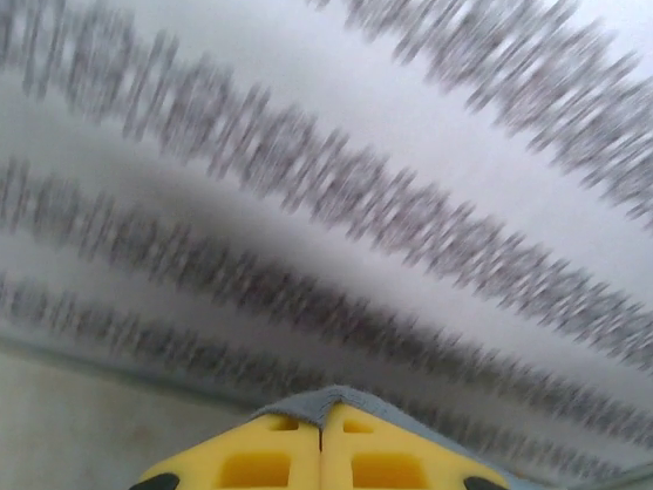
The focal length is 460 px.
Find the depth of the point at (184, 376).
51.8 cm
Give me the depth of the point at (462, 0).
25.4 cm
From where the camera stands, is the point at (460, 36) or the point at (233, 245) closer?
the point at (460, 36)
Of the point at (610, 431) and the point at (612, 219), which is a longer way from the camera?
the point at (610, 431)
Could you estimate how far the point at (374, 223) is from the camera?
36.7 cm
